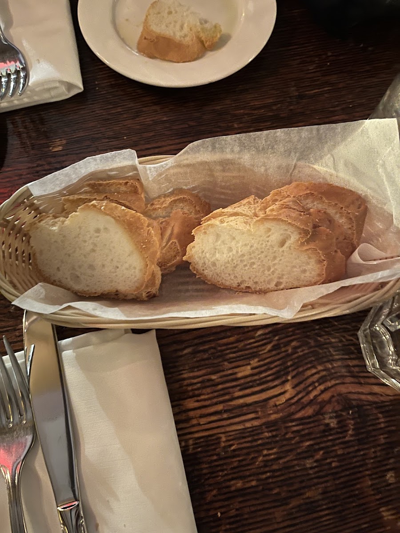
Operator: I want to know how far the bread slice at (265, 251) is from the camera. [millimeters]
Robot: about 395 millimeters
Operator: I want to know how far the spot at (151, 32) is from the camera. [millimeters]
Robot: about 456 millimeters
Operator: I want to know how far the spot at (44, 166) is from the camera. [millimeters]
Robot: about 448 millimeters
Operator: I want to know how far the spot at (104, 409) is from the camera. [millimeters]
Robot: about 365 millimeters
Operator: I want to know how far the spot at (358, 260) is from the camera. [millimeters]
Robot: about 392 millimeters
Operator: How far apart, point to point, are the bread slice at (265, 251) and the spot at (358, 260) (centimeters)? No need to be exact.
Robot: about 7 centimeters
